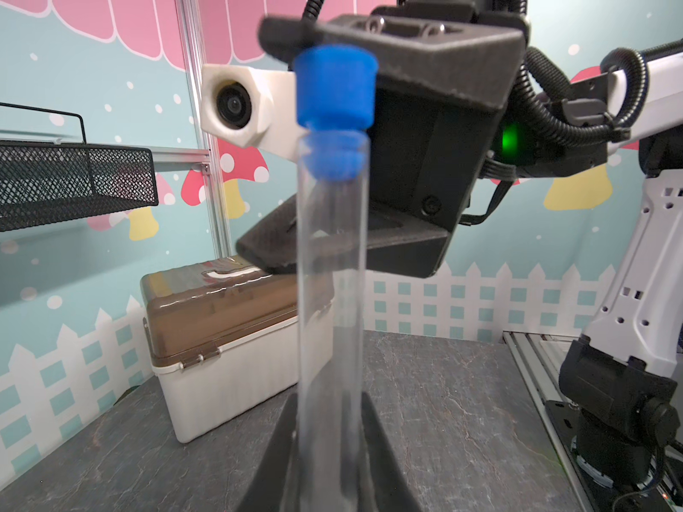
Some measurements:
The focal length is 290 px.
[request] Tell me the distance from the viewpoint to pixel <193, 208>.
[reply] 74.0 cm.
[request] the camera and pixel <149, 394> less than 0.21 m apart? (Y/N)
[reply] N.
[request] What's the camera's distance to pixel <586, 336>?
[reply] 35.8 cm.
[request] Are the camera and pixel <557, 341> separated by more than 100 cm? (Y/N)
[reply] N.
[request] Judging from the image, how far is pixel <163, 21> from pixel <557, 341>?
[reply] 110.1 cm.
